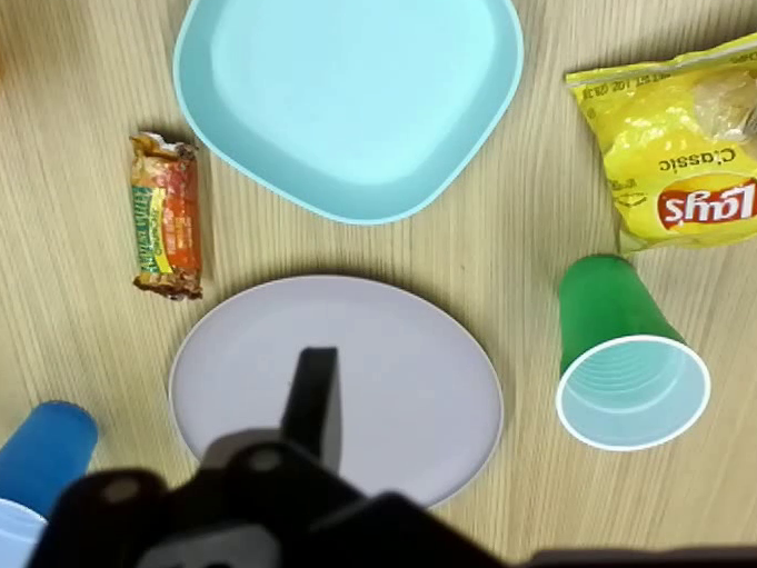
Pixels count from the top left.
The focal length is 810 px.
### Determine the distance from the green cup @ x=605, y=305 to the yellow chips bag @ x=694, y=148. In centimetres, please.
about 11.1 cm

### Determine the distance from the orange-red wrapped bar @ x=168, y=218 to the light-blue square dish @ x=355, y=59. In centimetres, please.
about 16.2 cm

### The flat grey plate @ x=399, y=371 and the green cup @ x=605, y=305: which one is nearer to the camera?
the green cup

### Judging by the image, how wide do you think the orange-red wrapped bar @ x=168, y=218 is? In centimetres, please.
about 4.3 cm

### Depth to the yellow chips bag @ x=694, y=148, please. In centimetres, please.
about 47.8 cm

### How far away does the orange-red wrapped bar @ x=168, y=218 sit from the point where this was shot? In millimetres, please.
about 540 mm

